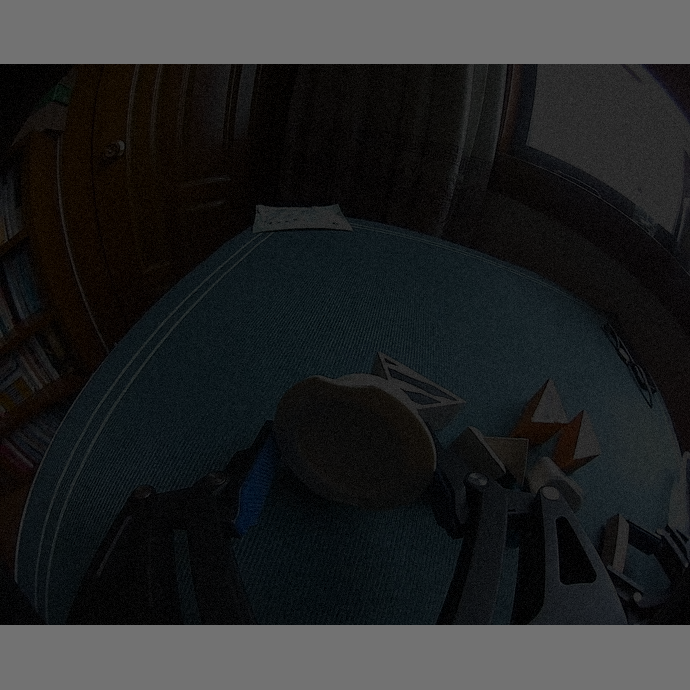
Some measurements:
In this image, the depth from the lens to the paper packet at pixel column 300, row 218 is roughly 35.7cm.
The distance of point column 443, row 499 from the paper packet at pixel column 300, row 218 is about 39.3cm.
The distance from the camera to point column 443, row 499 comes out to 7.1cm.
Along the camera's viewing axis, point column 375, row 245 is 33.0cm out.
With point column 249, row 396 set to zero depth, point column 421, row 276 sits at 13.2cm.
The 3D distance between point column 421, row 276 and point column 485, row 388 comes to 15.6cm.
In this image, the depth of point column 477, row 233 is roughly 59.1cm.
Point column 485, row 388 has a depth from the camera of 18.0cm.
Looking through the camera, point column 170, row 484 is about 10.5cm away.
